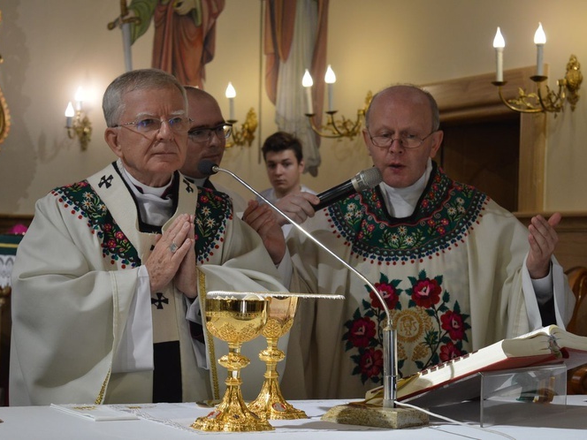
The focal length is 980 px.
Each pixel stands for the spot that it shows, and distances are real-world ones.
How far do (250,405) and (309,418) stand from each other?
15cm

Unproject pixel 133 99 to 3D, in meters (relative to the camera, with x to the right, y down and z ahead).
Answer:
(-0.49, -0.37, 2.98)

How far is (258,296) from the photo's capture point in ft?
6.78

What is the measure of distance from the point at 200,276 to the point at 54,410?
0.77 metres

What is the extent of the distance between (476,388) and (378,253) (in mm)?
1348

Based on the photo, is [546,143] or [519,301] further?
[546,143]

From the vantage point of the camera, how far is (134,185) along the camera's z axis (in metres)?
3.10

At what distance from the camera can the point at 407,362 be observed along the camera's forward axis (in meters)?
3.58

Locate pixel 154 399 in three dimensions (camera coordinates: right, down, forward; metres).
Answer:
(-0.42, 0.54, 2.96)

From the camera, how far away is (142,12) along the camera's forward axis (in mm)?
8966

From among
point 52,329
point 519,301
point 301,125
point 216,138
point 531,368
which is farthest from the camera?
point 301,125

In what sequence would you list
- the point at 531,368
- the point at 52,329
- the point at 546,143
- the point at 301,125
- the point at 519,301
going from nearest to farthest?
the point at 531,368
the point at 52,329
the point at 519,301
the point at 546,143
the point at 301,125

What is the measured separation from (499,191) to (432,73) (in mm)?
976

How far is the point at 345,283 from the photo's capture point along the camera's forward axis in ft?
11.9

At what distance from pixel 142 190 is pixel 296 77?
541 centimetres

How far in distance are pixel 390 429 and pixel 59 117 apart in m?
7.12

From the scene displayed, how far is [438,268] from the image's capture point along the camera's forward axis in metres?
3.61

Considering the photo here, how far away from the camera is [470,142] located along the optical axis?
282 inches

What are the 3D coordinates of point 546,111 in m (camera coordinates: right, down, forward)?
(1.57, -0.67, 6.08)

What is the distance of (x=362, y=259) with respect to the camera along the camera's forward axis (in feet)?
12.1

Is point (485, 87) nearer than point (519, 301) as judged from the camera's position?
No

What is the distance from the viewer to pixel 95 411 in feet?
7.42

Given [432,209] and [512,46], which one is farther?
[512,46]
